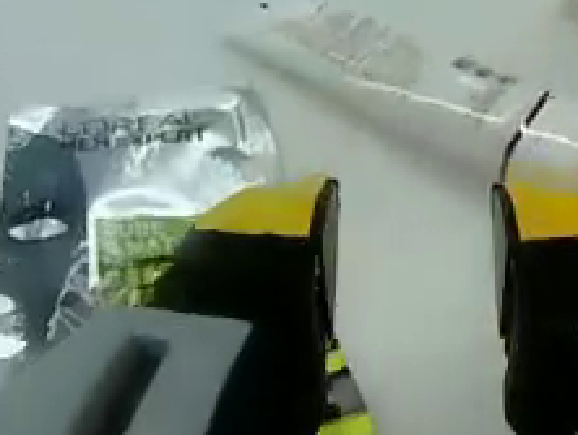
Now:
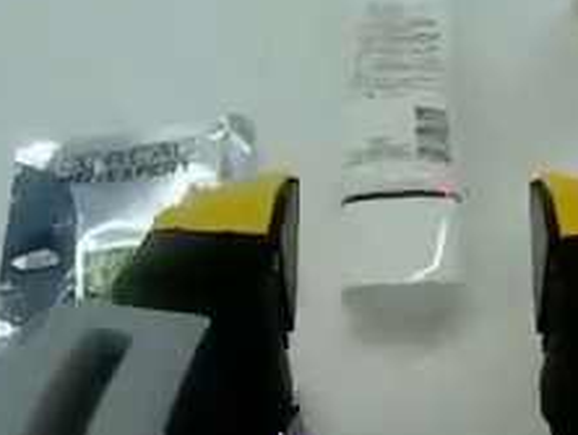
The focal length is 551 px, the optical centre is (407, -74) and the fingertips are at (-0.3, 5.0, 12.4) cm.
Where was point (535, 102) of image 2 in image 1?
[527, 90]
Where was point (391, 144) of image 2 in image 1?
[397, 123]
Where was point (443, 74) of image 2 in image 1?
[440, 65]
